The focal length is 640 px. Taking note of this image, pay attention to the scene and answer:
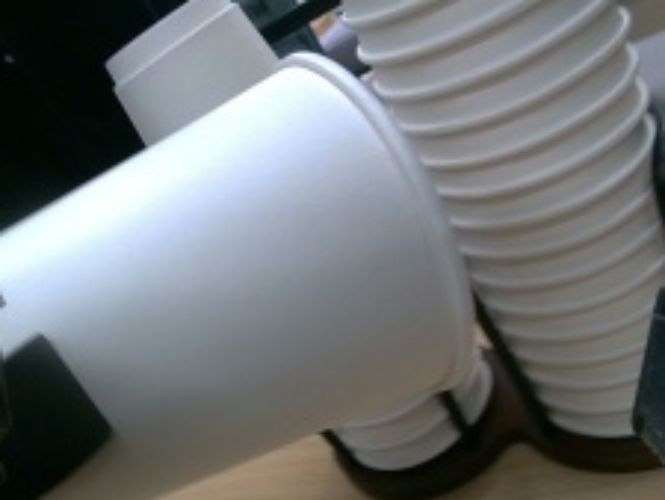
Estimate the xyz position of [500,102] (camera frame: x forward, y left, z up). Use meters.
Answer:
(0.216, -0.054, 0.048)

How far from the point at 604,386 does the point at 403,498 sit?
0.11 meters

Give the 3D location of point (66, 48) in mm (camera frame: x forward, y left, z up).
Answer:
(1453, 622, 469)

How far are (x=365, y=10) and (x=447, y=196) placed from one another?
73 millimetres

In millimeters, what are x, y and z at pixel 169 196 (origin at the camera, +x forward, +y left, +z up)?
(123, 32, 10)

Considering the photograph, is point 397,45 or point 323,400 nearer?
point 323,400

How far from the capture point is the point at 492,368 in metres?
0.35

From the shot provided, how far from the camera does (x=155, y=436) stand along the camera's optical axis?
11.8 centimetres

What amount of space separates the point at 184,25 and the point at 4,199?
126.2cm

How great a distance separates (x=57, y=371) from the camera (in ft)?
0.34

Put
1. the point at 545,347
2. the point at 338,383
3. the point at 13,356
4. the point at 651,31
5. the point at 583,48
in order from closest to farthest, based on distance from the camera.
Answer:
the point at 13,356 < the point at 338,383 < the point at 583,48 < the point at 545,347 < the point at 651,31

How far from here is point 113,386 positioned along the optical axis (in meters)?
0.11

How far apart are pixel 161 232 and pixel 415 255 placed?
0.158ft

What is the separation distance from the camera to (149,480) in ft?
0.41

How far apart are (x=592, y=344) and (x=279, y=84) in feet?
0.59

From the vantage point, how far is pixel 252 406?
0.410 feet

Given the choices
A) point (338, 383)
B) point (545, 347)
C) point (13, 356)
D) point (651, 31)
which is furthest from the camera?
point (651, 31)

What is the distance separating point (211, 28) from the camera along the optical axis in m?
0.25

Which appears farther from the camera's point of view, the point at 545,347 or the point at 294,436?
the point at 545,347

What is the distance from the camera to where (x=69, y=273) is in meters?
0.12

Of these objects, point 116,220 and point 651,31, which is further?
point 651,31

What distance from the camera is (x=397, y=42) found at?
0.22 meters

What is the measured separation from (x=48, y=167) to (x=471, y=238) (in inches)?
55.63
